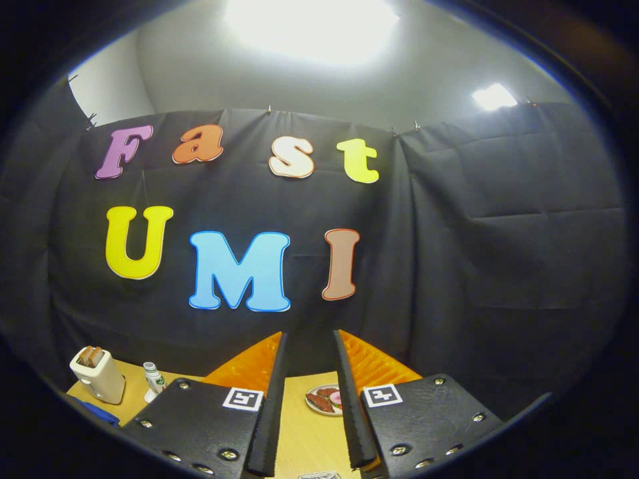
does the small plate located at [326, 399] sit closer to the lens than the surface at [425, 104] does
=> yes
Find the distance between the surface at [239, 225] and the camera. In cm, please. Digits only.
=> 66.3
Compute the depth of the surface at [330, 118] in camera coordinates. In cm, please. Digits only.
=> 91.0
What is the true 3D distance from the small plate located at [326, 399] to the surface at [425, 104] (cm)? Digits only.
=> 165.9
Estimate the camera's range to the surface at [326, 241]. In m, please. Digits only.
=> 0.768
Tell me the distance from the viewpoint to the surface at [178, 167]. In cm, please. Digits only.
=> 60.7
